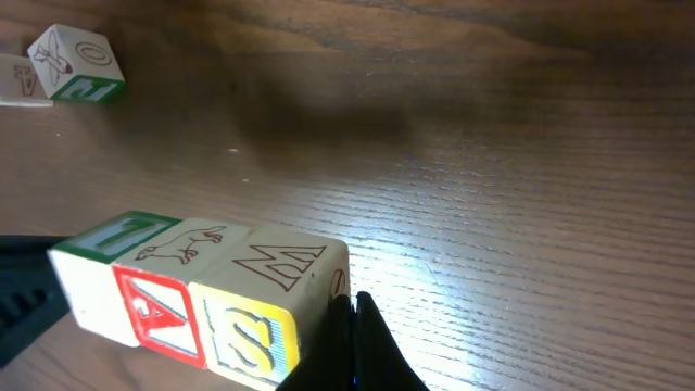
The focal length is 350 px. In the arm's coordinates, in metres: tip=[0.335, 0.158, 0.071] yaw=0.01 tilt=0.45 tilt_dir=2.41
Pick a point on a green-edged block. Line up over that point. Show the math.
Green-edged block: at (90, 90)
Going straight down, the gripper lands at: (401, 245)
Offset right in the picture ≈ -0.181 m
Offset up in the picture ≈ 0.080 m
Picture right, in the arm's axes = (cos(yaw), sin(yaw)) = (cos(0.01), sin(0.01)) = (1.000, 0.010)
Picture up, in the arm's axes = (-sin(yaw), cos(yaw)) = (-0.010, 1.000)
Move = offset right * picture right + offset up * picture up = -0.181 * (1.000, 0.010) + 0.080 * (-0.010, 1.000) = (-0.182, 0.078) m
Target = tip + move = (0.335, 0.158) + (-0.182, 0.078) = (0.153, 0.236) m
Distance to move = sqrt((-0.182)^2 + 0.078^2) = 0.198 m
Lined up already (within 0.02 m)? 0.198 >= 0.02, so no
